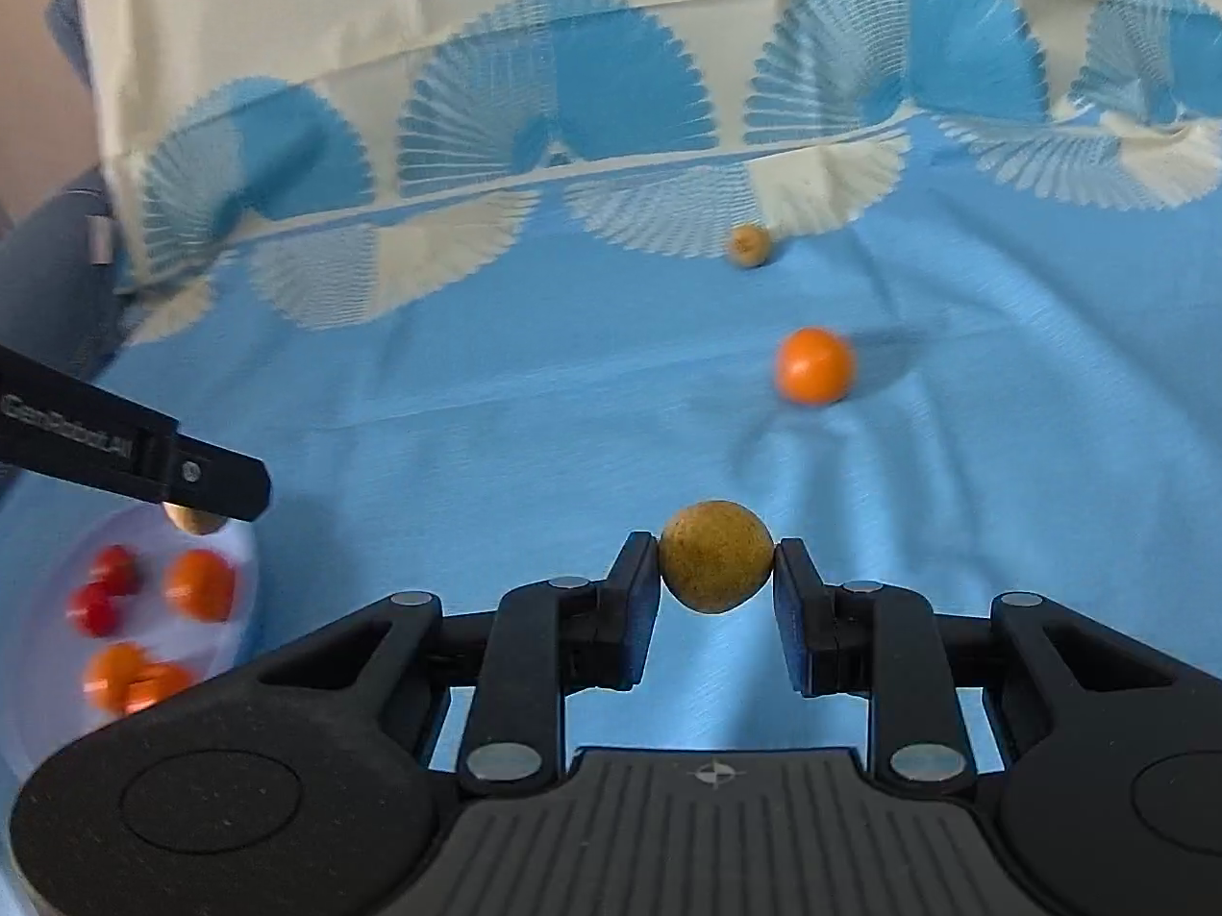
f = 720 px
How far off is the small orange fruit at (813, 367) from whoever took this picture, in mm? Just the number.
337
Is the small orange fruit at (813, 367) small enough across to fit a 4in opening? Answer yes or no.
yes
